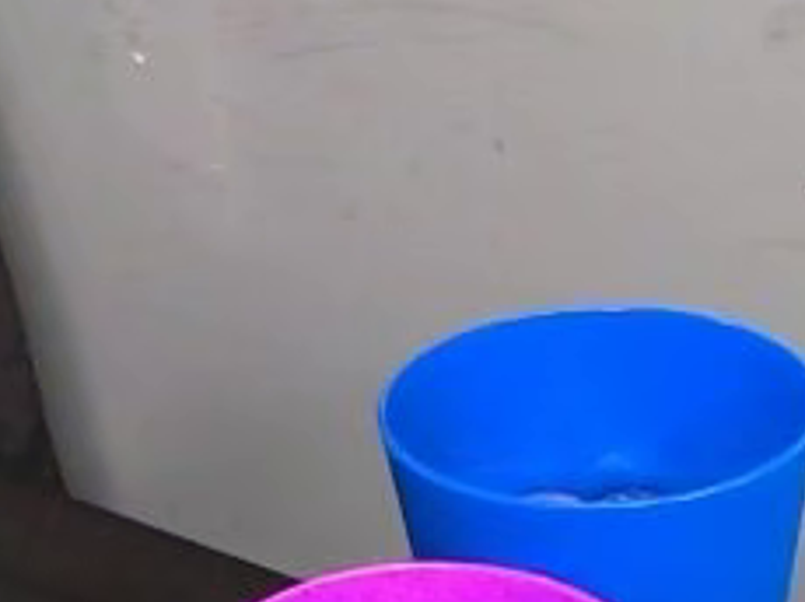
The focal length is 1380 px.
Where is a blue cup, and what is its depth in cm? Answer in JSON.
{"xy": [621, 453], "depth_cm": 23.4}
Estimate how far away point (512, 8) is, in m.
0.638
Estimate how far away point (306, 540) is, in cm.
92.0
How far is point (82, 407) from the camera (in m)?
1.021
